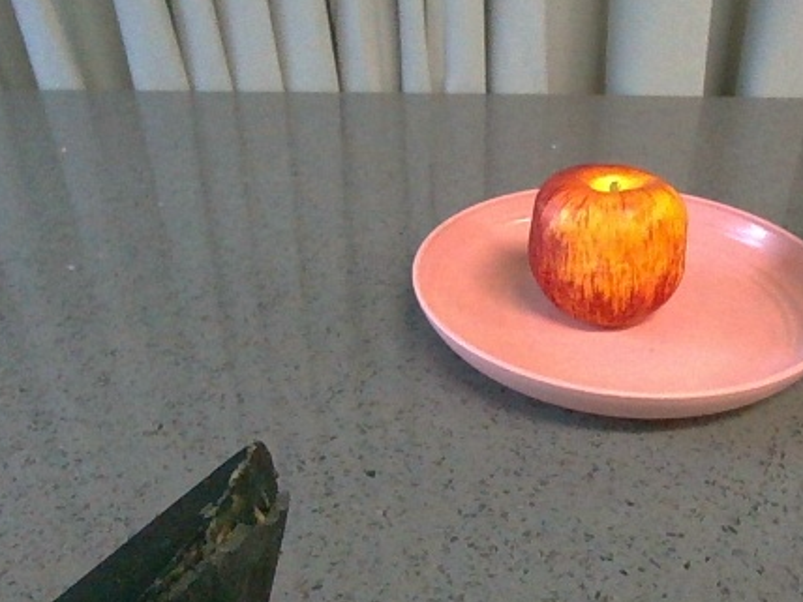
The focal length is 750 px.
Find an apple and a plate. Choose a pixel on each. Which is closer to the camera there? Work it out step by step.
Apple: pixel (608, 224), depth ≈ 30.5 cm
Plate: pixel (755, 314), depth ≈ 34.8 cm
Depths: 30.5 < 34.8
Closer to the camera: apple
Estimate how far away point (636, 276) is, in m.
0.31
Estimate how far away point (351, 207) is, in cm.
47.5
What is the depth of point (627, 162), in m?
0.56
